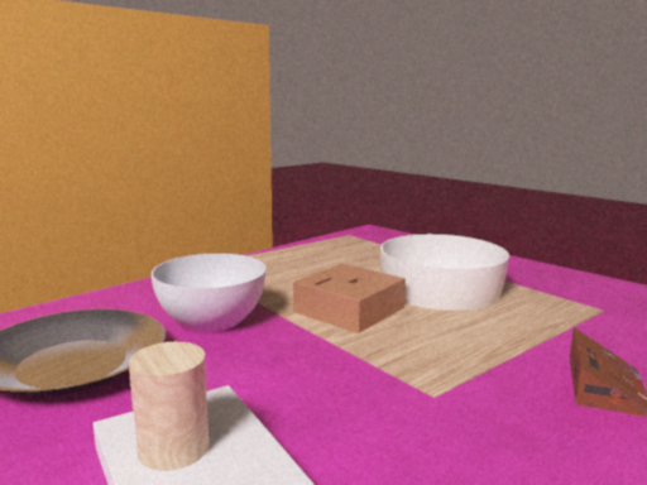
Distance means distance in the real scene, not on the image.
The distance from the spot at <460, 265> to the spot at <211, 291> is 13.3 inches.
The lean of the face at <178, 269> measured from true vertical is 8°.
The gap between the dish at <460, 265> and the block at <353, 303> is 0.3 inches.
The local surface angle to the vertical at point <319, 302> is 0°.
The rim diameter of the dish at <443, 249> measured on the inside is 5.4 inches.
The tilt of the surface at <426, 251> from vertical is 6°.
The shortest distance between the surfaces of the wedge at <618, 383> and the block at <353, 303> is 6.5 inches.
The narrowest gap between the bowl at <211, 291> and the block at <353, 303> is 1.1 inches.
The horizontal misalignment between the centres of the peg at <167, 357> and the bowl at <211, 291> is 9.0 inches.
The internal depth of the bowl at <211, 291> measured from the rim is 1.8 inches.
